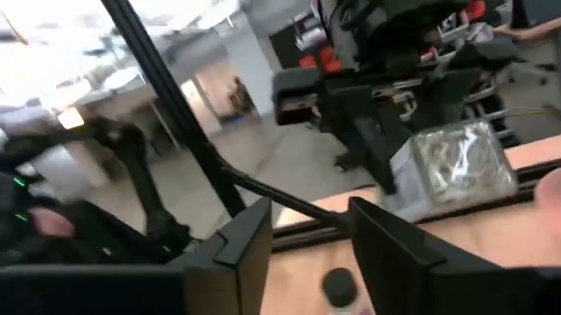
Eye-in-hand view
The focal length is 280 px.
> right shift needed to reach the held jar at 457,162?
yes
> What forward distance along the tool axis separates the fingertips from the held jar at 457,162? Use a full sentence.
In the pointing direction, the distance still to close between the jaws and the held jar at 457,162 is 3.8 cm.
